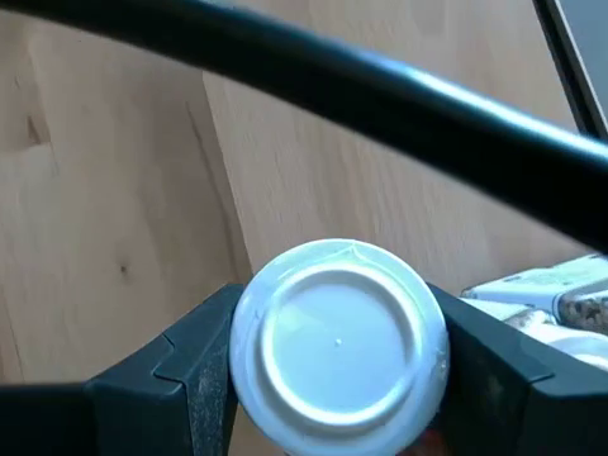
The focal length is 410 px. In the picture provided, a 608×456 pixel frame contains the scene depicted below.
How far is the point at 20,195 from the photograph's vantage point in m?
0.247

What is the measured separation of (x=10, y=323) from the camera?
237 millimetres

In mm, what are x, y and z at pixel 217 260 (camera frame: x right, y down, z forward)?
(-54, 20, 252)

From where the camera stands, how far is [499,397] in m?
0.066

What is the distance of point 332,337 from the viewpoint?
8.3 cm

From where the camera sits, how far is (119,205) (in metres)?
0.251

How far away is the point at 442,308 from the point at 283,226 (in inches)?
5.22

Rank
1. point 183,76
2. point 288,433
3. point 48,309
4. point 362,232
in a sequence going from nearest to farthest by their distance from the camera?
point 288,433, point 362,232, point 48,309, point 183,76

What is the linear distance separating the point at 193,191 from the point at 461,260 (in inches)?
6.40

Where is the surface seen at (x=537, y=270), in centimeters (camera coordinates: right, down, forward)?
(12.0, 2.2, 21.3)

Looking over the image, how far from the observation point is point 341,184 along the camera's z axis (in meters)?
0.219

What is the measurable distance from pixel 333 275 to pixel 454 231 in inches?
6.03

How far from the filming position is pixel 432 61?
234mm

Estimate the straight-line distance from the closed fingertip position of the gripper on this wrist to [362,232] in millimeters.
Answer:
111

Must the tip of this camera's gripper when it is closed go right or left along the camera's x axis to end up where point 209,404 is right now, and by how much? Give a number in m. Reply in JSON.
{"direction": "left", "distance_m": 0.023}

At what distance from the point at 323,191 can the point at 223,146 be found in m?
0.059

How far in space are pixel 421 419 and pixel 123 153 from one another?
23.9cm

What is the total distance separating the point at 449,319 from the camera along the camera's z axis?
0.084m

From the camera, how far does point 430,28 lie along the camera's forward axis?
9.31 inches

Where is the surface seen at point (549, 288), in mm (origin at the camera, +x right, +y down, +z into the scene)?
(93, 23, 158)

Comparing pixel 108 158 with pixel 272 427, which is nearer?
pixel 272 427

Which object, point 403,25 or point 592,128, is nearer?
point 403,25

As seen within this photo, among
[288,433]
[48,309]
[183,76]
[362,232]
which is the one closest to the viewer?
[288,433]

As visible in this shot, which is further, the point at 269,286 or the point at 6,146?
the point at 6,146

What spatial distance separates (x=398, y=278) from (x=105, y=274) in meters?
0.213

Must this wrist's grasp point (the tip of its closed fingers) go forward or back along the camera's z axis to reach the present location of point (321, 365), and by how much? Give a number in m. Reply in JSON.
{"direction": "back", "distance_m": 0.028}

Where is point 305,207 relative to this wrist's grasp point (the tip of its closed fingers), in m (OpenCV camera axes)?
(-0.006, -0.030, 0.107)
